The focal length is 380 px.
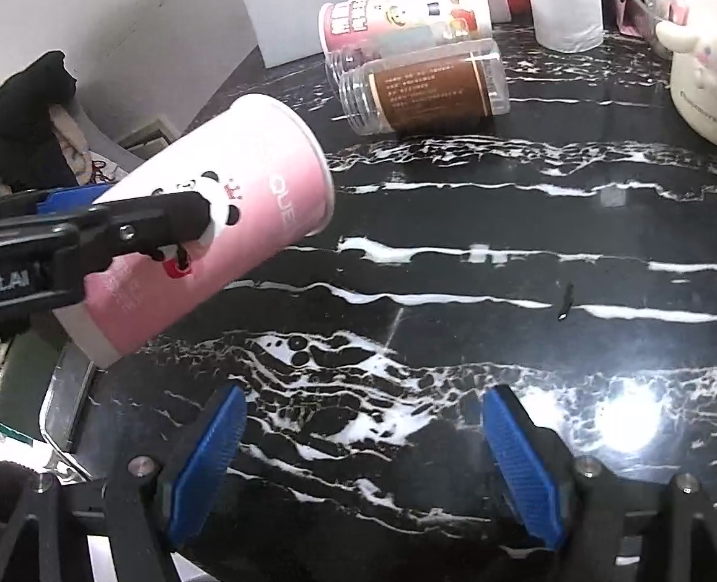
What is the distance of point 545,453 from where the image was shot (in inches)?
3.16

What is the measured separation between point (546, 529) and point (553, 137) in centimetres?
25.1

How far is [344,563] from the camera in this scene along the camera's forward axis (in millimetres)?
148

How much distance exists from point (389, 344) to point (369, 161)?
0.154 m

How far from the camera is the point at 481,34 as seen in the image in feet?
0.926

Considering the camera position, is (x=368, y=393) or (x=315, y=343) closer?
(x=368, y=393)

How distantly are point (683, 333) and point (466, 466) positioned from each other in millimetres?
129

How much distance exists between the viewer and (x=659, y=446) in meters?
0.120

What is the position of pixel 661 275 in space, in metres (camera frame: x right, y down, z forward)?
(0.162, -0.007, 0.156)

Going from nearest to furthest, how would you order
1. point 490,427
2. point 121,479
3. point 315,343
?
point 121,479 < point 490,427 < point 315,343

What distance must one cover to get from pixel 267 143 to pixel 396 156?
0.141 meters

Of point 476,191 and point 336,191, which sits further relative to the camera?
point 336,191

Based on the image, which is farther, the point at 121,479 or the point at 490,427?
the point at 490,427

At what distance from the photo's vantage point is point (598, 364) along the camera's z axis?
0.499 ft

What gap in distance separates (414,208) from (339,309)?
8.2 cm

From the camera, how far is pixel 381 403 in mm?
186

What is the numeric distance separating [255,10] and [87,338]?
513 millimetres

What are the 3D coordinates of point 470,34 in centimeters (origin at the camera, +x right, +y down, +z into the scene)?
(10.3, -23.6, 28.1)

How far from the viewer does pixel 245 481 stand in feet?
0.619

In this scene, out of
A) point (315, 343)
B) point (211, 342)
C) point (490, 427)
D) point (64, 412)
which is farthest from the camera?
point (64, 412)

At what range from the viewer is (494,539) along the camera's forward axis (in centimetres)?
13.2

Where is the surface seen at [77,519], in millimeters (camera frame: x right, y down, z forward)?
(-65, 53, 58)

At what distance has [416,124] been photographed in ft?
0.871
